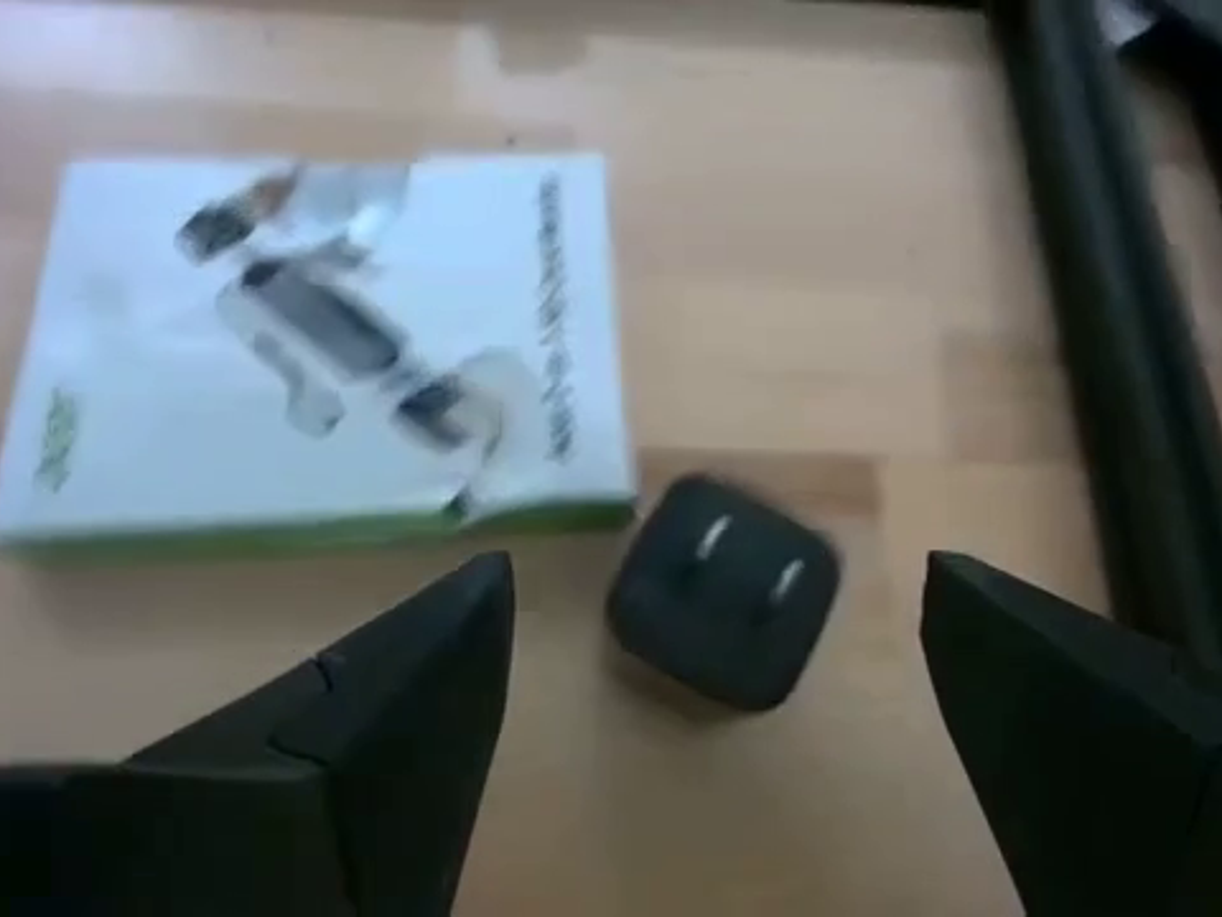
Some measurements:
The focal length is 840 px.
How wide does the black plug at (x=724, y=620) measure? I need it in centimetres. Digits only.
3.8

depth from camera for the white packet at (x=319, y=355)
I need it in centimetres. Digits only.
16.8

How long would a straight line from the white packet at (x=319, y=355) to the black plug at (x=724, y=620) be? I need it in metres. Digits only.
0.096

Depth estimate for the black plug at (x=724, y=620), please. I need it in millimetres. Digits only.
147

